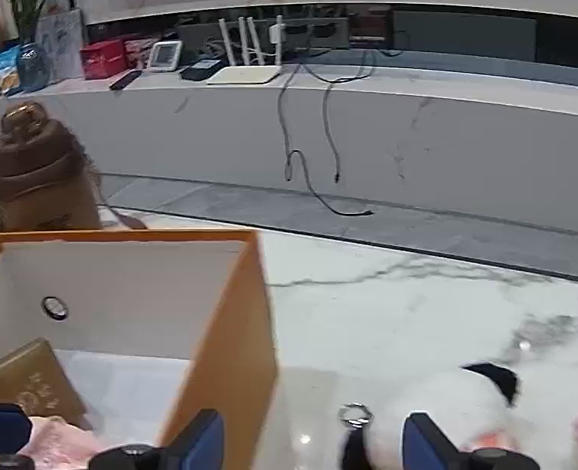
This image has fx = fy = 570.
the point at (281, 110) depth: 59in
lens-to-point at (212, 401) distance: 11in
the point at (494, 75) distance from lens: 56in
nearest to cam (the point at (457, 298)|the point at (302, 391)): the point at (302, 391)
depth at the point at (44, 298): 17in
